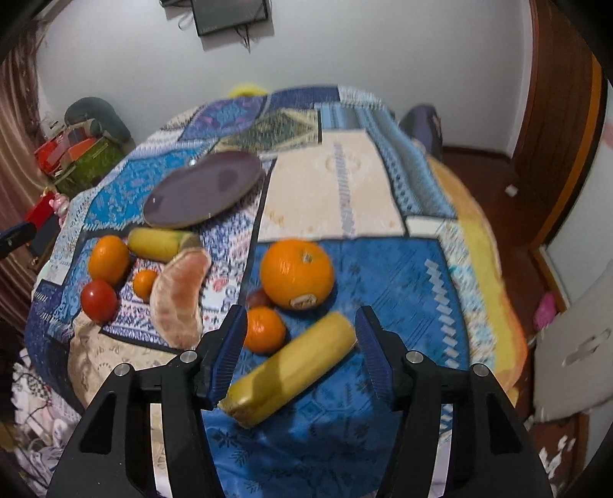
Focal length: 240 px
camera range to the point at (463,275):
20.5 centimeters
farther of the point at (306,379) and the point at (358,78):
the point at (358,78)
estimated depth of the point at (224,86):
108.2 centimeters
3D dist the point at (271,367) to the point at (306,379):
2.5 centimeters
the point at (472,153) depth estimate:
139.1 centimeters
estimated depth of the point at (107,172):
111.2 centimeters
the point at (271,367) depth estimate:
14.2 centimeters
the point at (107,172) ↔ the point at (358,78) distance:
168.9 centimeters
